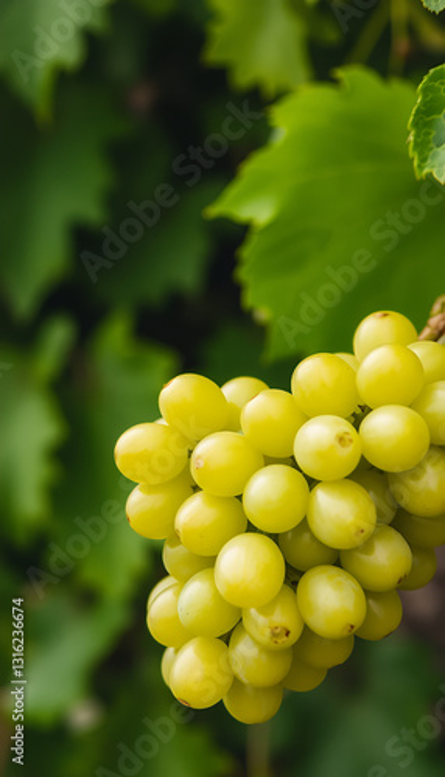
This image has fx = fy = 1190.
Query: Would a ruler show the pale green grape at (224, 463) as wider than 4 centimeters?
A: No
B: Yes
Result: A
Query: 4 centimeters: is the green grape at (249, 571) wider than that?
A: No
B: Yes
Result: A
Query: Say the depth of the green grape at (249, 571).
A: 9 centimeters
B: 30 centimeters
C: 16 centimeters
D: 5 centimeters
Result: B
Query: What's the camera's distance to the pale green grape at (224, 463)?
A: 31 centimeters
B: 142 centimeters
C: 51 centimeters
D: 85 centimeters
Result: A
